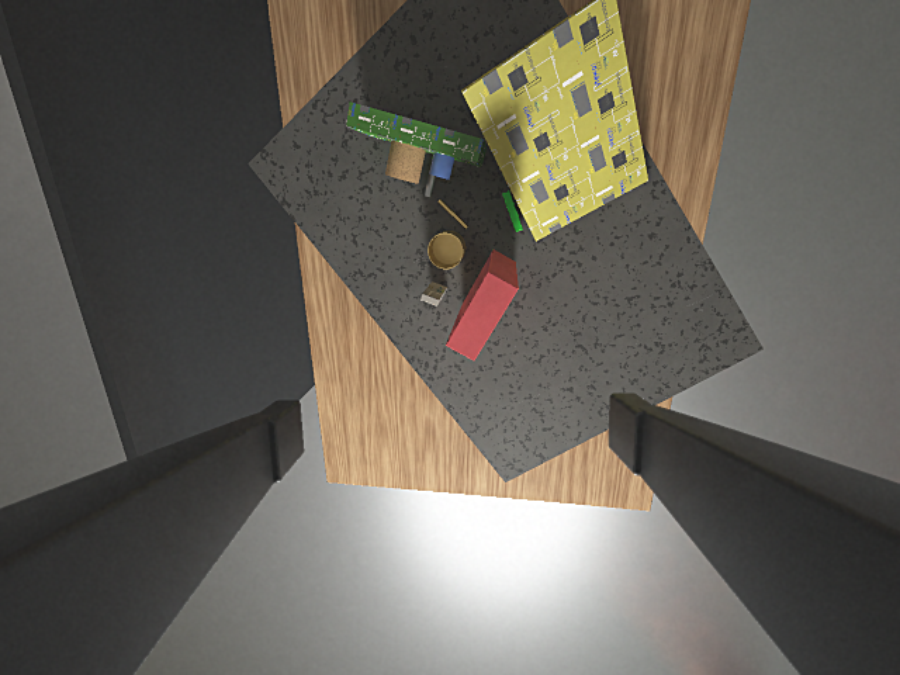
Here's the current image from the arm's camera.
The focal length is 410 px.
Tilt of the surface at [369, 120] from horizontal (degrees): 0°
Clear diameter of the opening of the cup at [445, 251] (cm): 5 centimeters
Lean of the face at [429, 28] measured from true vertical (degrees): 90°
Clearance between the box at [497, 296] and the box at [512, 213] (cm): 4 centimeters
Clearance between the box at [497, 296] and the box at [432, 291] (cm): 3 centimeters
